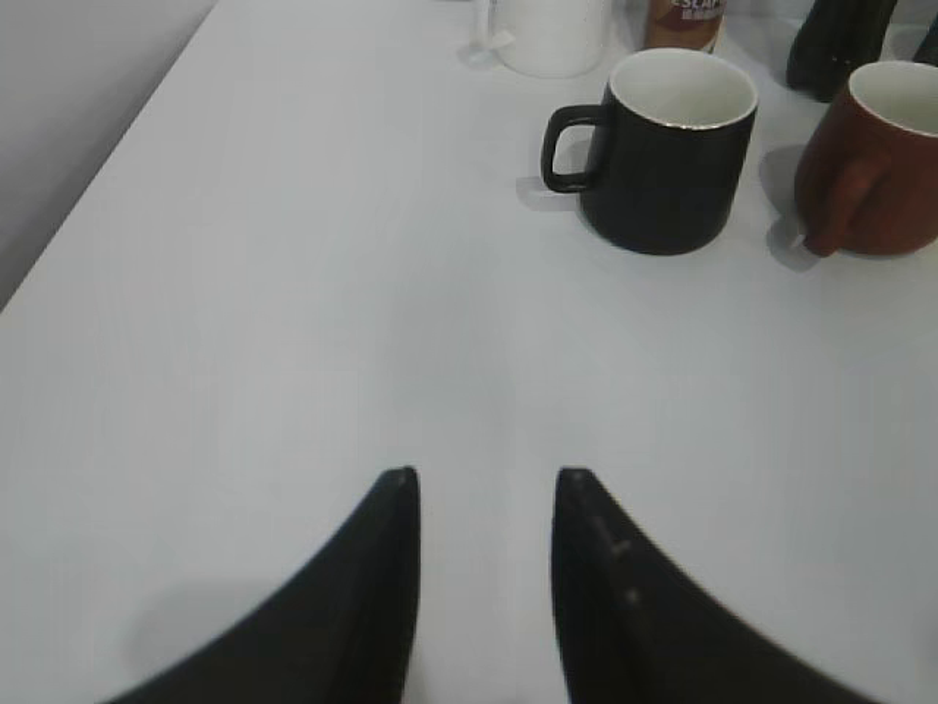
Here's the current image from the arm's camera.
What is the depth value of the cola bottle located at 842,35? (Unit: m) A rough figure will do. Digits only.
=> 0.51
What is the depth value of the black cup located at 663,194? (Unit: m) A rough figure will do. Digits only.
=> 0.39
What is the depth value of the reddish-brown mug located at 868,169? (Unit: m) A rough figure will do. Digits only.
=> 0.38
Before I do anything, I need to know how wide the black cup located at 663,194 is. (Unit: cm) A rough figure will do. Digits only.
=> 11
